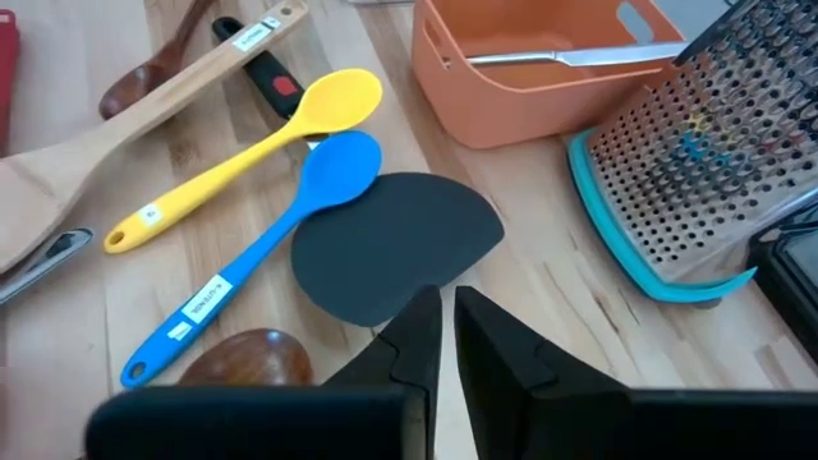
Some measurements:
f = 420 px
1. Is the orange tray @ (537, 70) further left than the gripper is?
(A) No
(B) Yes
(A)
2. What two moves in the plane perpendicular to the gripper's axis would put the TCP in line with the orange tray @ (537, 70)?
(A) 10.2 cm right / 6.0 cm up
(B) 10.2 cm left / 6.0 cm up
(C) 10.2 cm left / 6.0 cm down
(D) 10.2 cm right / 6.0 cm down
(A)
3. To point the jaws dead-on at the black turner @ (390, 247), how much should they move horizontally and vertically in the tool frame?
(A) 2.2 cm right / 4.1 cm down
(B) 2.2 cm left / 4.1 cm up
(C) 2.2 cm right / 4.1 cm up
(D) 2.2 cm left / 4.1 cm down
(D)
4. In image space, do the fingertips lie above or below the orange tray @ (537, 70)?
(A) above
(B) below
(B)
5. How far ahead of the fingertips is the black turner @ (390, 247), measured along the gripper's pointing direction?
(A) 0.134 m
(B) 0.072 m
(A)
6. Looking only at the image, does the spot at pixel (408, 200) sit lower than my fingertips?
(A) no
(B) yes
(A)
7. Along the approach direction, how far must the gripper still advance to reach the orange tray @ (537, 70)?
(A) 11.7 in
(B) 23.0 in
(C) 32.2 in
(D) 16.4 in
(A)
